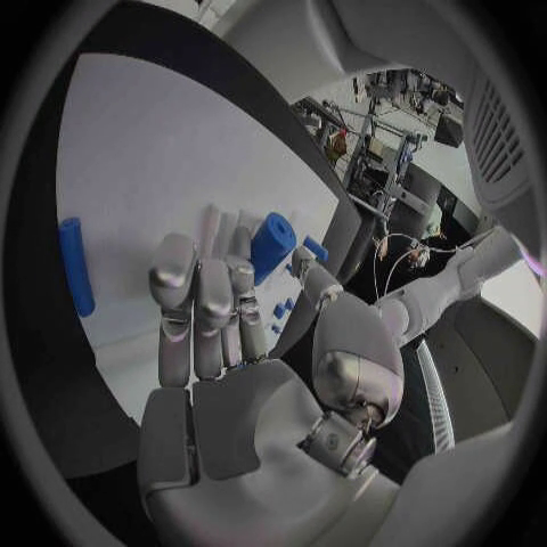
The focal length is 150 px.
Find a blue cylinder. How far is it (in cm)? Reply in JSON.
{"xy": [272, 244], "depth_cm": 12.9}
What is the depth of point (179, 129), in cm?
7.0
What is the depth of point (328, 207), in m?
0.275
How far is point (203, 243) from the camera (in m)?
0.125
